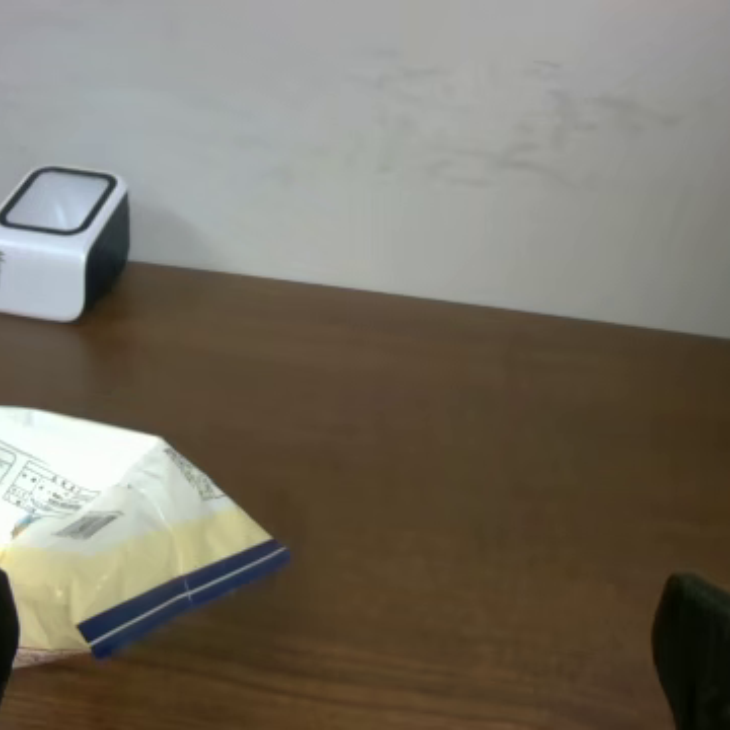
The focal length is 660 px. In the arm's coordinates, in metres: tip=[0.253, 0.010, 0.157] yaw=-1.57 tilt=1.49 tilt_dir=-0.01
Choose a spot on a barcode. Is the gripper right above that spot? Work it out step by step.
Barcode: at (88, 526)
Spot straight below the gripper: below the image
Offset right in the image ≈ -0.085 m
Offset up in the image ≈ 0.123 m
Image right, in the arm's axes = (cos(yaw), sin(yaw)) = (cos(-1.57), sin(-1.57)) = (0.001, -1.000)
Image up, in the arm's axes = (-sin(yaw), cos(yaw)) = (1.000, 0.001)
Move = offset right × image right + offset up × image up = -0.085 × (0.001, -1.000) + 0.123 × (1.000, 0.001) = (0.123, 0.085) m
Goal = tip + move = (0.253, 0.010) + (0.123, 0.085) = (0.376, 0.095) m
Distance to move = √(0.123² + 0.085²) = 0.150 m
Lined up (within 0.02 m)? 0.150 ≥ 0.02, so no
